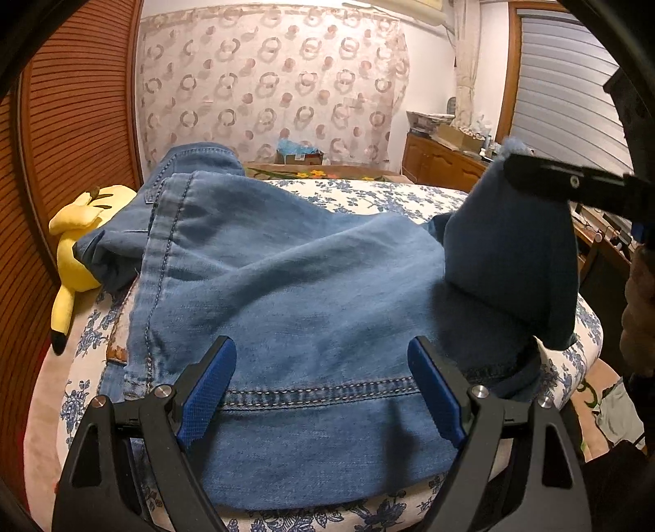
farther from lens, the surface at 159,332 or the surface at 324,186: The surface at 324,186
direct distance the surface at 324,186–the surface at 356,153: 1.84 m
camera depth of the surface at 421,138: 1.79 m
